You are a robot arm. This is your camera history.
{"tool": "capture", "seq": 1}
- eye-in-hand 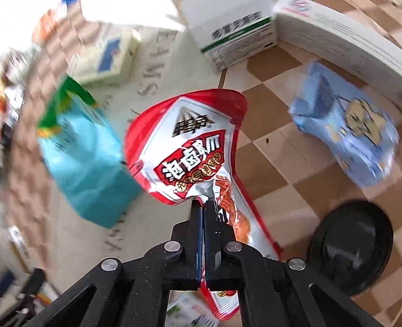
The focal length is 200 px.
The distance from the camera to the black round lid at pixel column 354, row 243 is 0.117 m.
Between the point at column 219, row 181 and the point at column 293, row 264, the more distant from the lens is the point at column 219, row 181.
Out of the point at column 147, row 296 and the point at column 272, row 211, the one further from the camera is the point at column 272, row 211.
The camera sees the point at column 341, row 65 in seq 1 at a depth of 0.138 m.
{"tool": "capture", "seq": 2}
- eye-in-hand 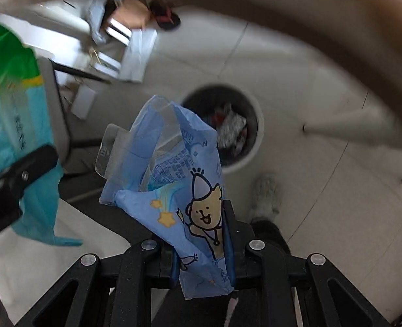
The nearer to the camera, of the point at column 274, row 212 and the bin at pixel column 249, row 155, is the bin at pixel column 249, row 155.
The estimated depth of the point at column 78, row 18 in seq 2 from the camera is 0.585 m.
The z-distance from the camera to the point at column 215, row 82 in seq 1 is 0.177 m.
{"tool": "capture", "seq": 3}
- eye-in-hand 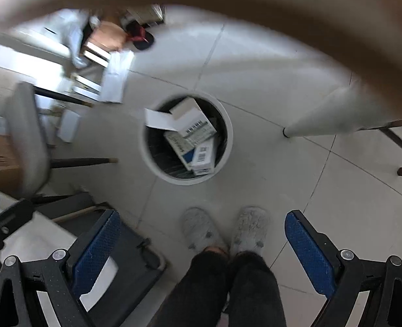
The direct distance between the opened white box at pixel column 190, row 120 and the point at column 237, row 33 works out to 0.526 m.
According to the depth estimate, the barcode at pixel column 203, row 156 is 0.483 m from the camera.
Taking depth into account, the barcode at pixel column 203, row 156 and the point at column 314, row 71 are 0.579 m apart.
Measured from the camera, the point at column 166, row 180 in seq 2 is 0.092 m away.
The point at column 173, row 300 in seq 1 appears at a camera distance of 0.168 m.
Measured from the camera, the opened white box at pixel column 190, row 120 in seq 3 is 0.471 m away.
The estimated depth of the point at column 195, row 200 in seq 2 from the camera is 0.095 m.
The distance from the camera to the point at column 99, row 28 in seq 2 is 0.661 m.
